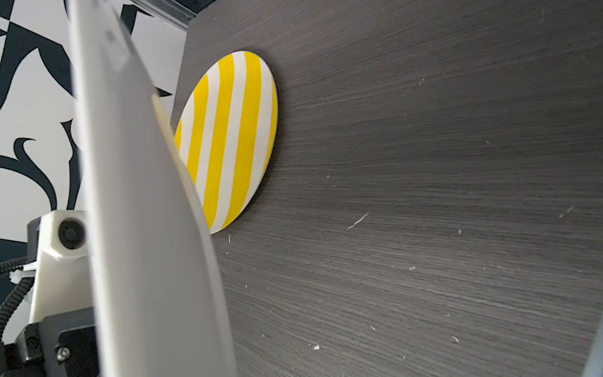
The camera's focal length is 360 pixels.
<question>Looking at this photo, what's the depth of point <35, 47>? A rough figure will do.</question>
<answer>543 mm, roughly.</answer>
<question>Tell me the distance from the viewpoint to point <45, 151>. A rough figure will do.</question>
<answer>Approximately 558 mm.</answer>
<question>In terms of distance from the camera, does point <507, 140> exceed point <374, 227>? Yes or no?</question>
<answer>no</answer>
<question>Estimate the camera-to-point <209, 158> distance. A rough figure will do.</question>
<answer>Maybe 535 mm.</answer>
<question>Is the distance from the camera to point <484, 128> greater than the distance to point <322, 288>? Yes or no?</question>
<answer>no</answer>
